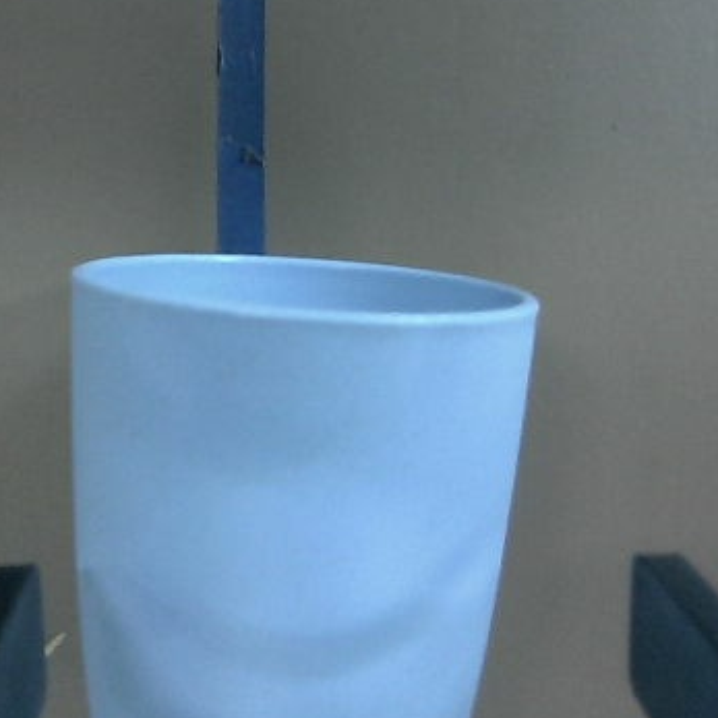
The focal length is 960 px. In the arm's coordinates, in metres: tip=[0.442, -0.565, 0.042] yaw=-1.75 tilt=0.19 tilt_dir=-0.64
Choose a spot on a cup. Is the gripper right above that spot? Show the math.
Cup: at (298, 425)
Where the gripper would land: (330, 582)
Error right in the picture ≈ -0.006 m
Error up in the picture ≈ 0.027 m
Picture right, in the arm's axes = (cos(yaw), sin(yaw)) = (cos(-1.75), sin(-1.75)) = (-0.178, -0.984)
Picture up, in the arm's axes = (-sin(yaw), cos(yaw)) = (0.984, -0.178)
Move = error right * picture right + error up * picture up = -0.006 * (-0.178, -0.984) + 0.027 * (0.984, -0.178) = (0.028, 0.001) m
New position = tip + move = (0.442, -0.565) + (0.028, 0.001) = (0.470, -0.564) m
Distance to move = sqrt(0.028^2 + 0.001^2) = 0.028 m
Lined up (within 0.02 m)? 0.028 >= 0.02, so no
